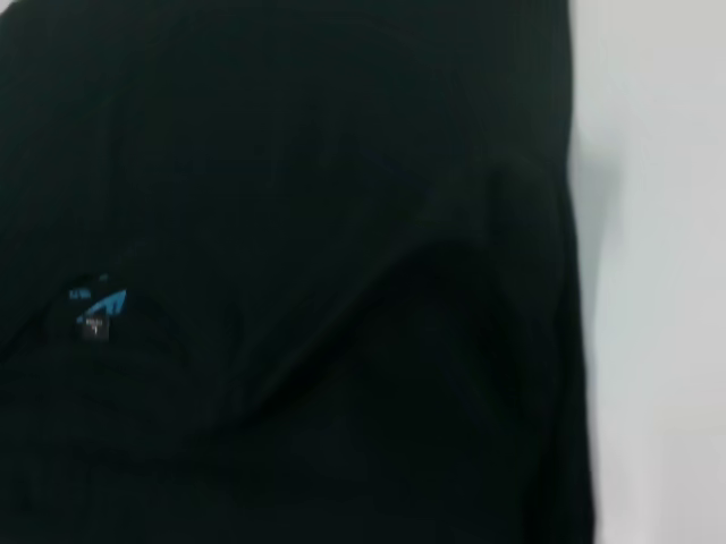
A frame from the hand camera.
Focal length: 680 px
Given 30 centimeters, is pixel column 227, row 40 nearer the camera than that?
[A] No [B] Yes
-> A
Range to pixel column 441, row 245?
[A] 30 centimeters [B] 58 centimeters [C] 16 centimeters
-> A
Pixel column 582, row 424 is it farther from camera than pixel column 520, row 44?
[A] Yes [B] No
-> B
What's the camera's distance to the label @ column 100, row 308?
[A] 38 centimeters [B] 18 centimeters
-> A
